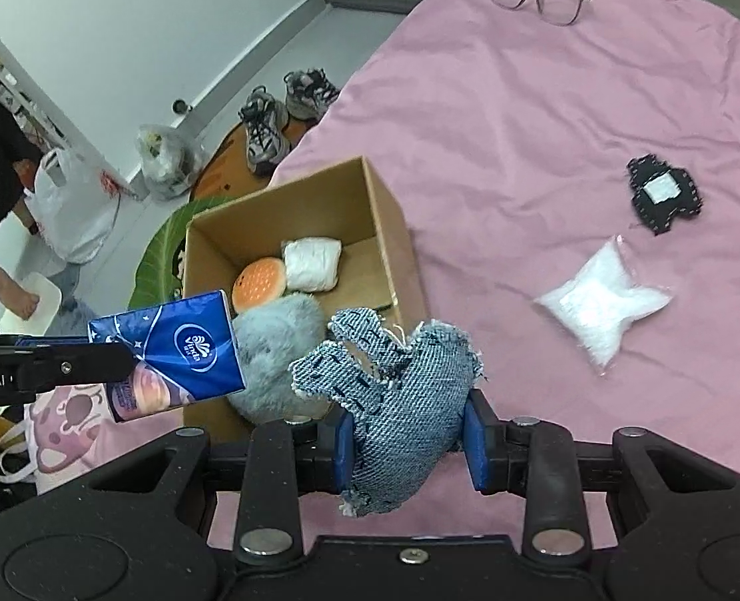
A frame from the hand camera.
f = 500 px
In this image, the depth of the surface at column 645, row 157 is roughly 0.364m.
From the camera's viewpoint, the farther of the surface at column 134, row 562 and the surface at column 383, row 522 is the surface at column 383, row 522.
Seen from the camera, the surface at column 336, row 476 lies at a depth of 0.096m.
